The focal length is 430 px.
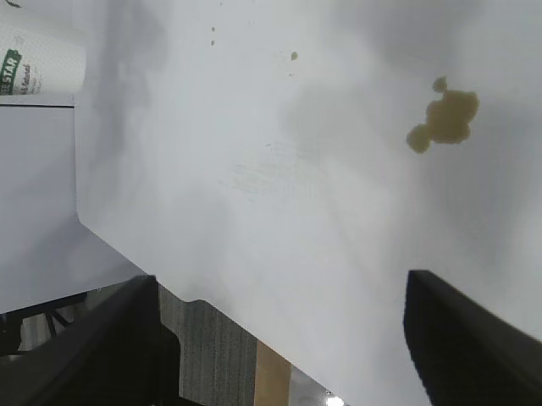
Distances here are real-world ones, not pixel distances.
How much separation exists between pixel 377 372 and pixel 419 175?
165 millimetres

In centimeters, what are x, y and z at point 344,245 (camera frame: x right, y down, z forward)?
(6.0, 4.5, 37.0)

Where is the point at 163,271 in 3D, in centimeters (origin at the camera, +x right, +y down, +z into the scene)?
(-14.7, 10.4, 58.0)

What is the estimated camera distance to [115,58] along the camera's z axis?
0.628 m

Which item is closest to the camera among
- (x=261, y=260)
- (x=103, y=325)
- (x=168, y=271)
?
(x=103, y=325)

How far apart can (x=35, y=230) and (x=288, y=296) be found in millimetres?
649

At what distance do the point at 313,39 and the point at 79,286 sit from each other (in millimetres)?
812

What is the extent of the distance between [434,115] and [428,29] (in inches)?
2.38

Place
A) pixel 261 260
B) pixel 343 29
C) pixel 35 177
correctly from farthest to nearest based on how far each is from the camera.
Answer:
pixel 35 177, pixel 261 260, pixel 343 29

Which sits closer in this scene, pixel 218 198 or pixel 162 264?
pixel 218 198

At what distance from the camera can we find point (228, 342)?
5.677 ft

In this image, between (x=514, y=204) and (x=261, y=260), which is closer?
(x=514, y=204)

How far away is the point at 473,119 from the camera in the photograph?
29.0 cm

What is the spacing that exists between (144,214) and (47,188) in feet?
1.161

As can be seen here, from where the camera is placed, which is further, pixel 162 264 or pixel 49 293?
pixel 49 293

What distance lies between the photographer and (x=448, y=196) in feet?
1.005

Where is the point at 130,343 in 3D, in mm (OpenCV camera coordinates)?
(-33, 35, 102)

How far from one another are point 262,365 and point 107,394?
397 millimetres

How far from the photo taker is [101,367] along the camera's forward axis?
88 millimetres

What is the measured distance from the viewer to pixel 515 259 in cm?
28.0

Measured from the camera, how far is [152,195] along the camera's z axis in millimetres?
584

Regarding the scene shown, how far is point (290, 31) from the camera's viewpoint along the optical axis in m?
0.396

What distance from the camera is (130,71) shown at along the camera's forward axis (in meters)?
0.600
